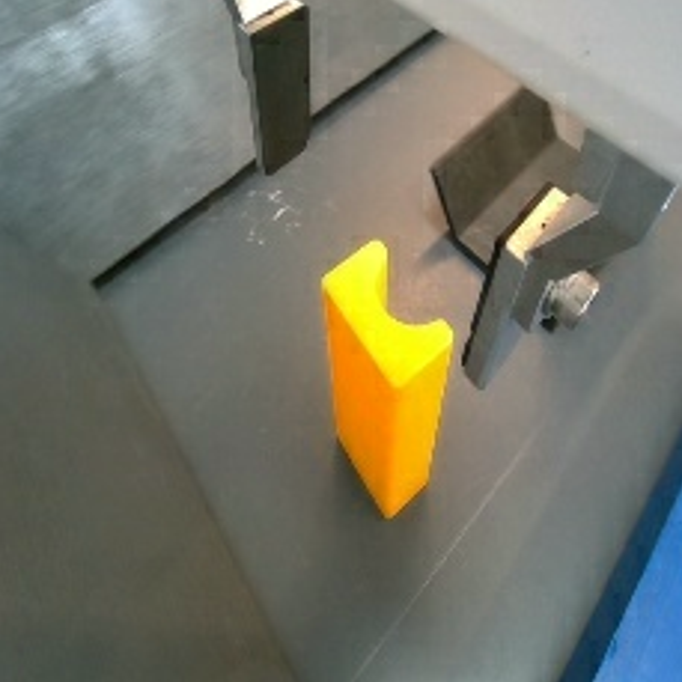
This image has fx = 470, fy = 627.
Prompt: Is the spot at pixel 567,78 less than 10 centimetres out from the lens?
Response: Yes

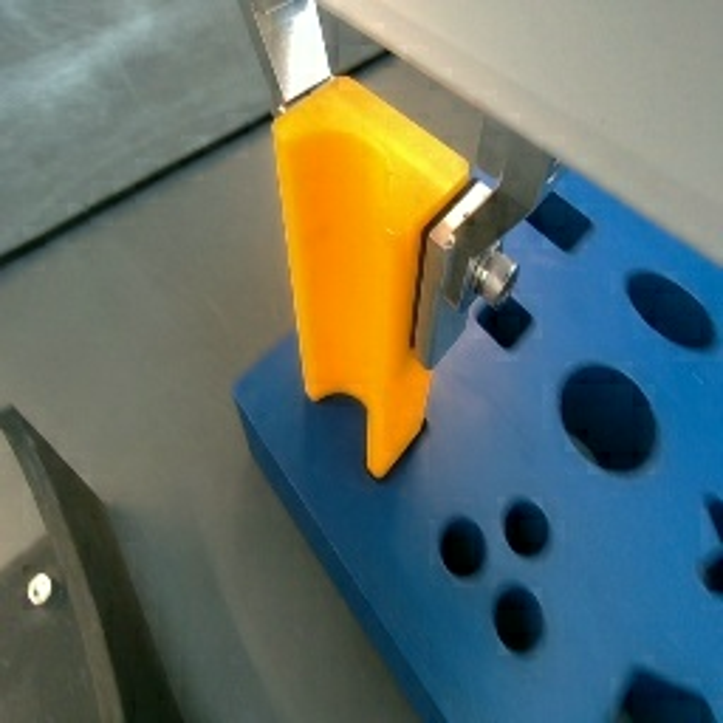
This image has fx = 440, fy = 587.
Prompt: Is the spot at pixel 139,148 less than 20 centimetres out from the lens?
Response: No

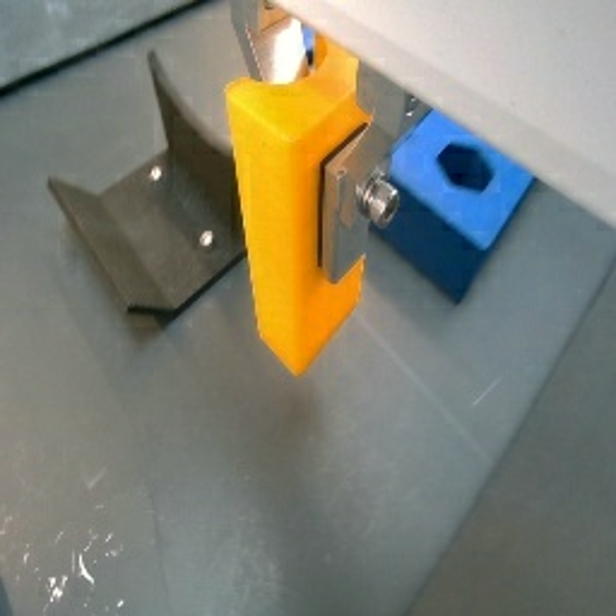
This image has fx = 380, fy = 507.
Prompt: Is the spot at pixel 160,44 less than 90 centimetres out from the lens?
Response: Yes

